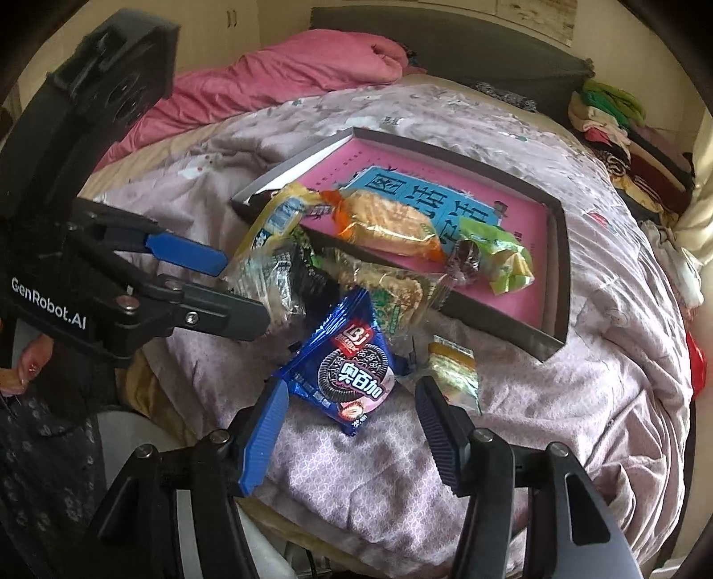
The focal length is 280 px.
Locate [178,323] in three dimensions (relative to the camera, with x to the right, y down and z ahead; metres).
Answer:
(-0.063, 0.004, 0.084)

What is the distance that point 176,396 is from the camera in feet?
0.55

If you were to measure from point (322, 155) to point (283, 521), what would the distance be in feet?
1.25

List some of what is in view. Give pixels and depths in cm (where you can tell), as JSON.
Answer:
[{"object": "small yellow-green packet", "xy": [452, 364], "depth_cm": 15.1}, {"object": "green packet", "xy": [503, 249]}, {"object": "pink blanket", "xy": [290, 75]}, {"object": "orange-wrapped cake", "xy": [383, 222], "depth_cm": 17.4}, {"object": "blue cookie packet", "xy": [345, 369], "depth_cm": 13.8}, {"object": "dark sweet", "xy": [468, 261], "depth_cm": 18.5}]

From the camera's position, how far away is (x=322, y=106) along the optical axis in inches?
19.97

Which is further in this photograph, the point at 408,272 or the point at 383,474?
the point at 408,272

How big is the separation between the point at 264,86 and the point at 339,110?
0.28 meters

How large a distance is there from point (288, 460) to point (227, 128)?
57.2cm

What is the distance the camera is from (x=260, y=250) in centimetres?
17.4

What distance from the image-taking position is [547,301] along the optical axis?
0.619ft

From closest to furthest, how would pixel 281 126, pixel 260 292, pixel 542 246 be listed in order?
pixel 260 292, pixel 542 246, pixel 281 126

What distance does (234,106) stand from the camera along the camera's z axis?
520 mm

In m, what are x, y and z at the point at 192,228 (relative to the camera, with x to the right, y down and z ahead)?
(-0.150, -0.077, 0.214)

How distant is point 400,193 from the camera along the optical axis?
0.893 ft

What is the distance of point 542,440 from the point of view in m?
0.13

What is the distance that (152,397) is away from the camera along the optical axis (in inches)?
7.16

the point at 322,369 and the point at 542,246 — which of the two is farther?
the point at 542,246

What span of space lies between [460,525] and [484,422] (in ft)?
0.22
